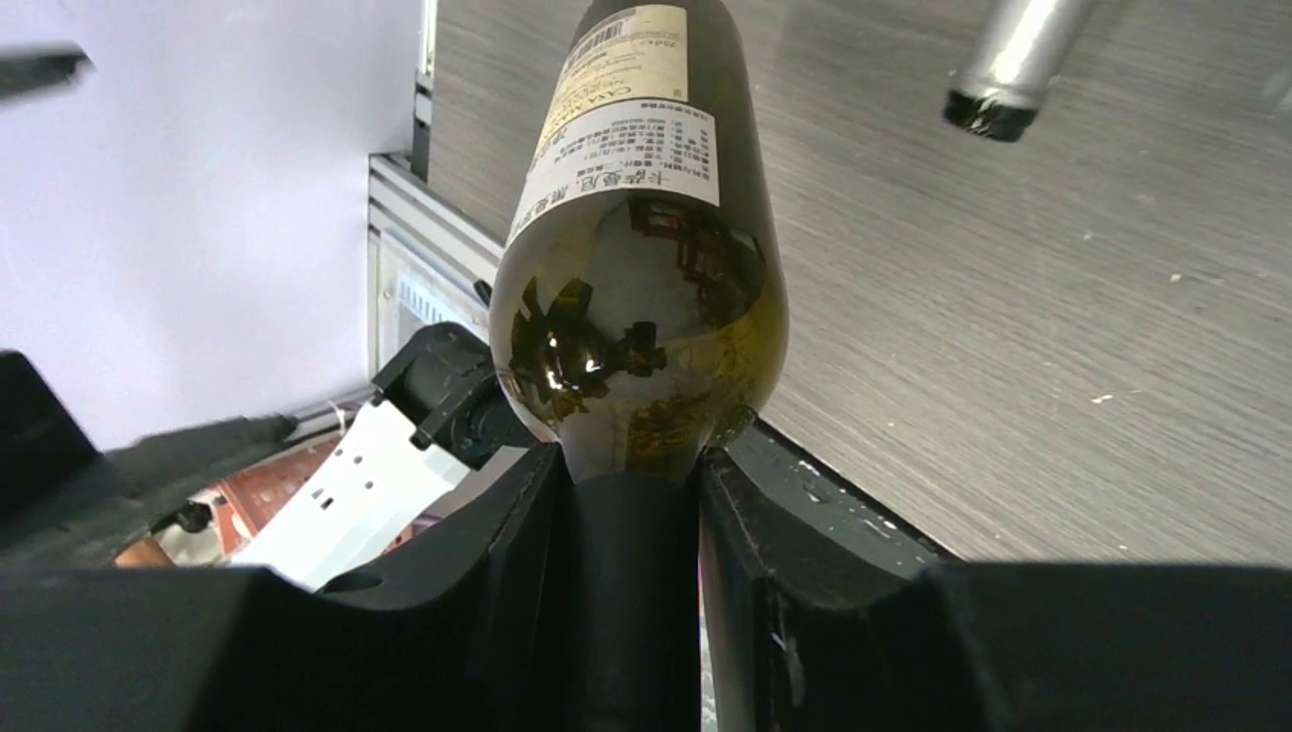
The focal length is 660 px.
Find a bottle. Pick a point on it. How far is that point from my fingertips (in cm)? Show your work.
Where the fingertips would meet: at (624, 454), depth ≈ 14.9 cm
Bottle: at (639, 319), depth ≈ 13.5 cm
Forward = object depth - fingertip depth = 13.5 - 14.9 = -1.4 cm
Right of the fingertips ≈ 0.3 cm
Down from the fingertips ≈ -2.9 cm
Total distance = √(forward² + right² + down²) = √((-1.4)² + 0.3² + (-2.9)²) = 3.2 cm
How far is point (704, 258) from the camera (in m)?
0.14
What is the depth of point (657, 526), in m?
0.12
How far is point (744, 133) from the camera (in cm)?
17.6
